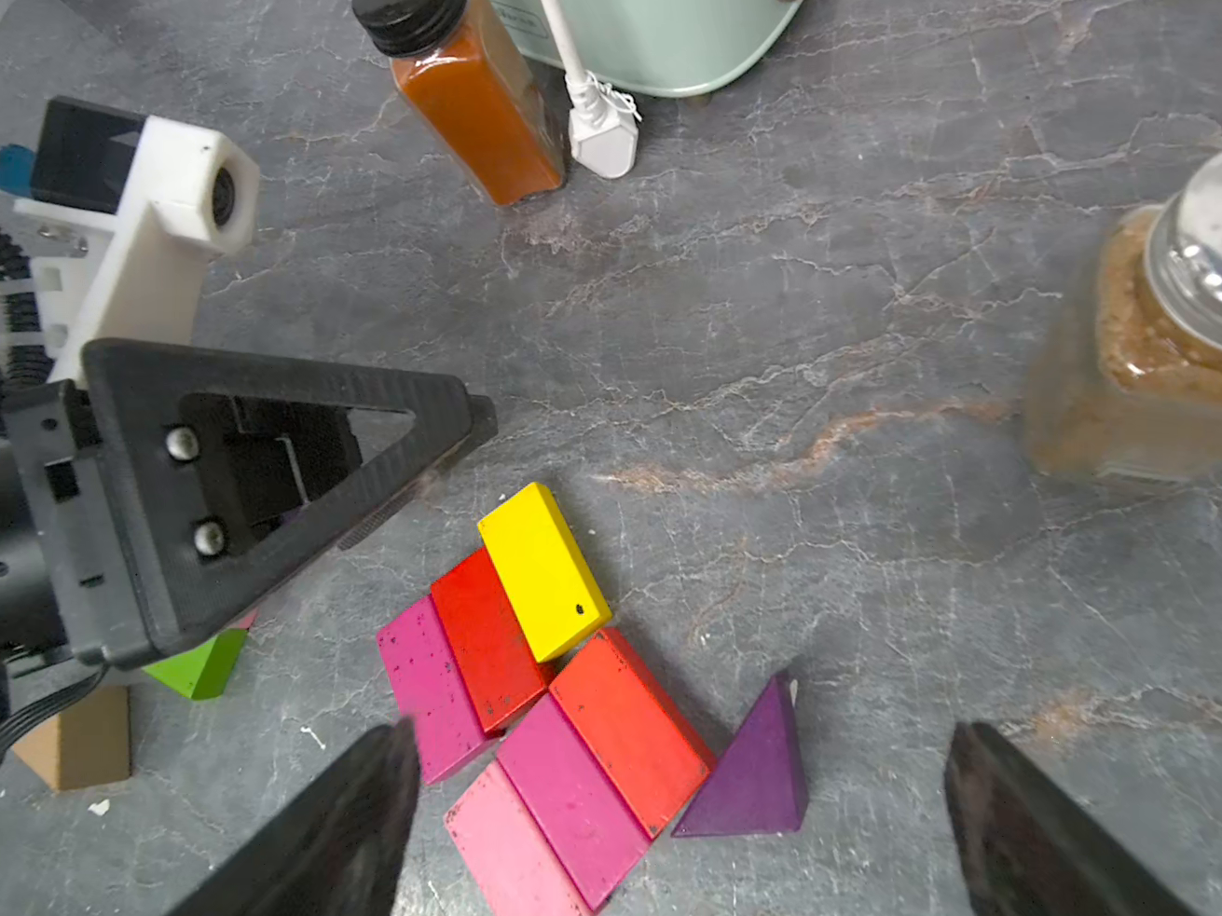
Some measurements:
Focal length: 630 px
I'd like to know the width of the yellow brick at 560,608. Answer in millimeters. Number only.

33

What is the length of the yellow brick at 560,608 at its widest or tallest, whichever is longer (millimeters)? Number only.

62

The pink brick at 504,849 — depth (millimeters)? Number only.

223

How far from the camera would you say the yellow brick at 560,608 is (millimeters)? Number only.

244

